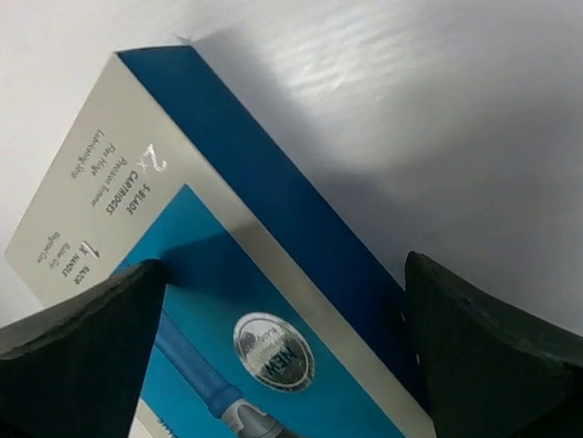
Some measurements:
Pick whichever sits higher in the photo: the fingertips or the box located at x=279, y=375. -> The fingertips
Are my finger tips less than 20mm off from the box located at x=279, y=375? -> No
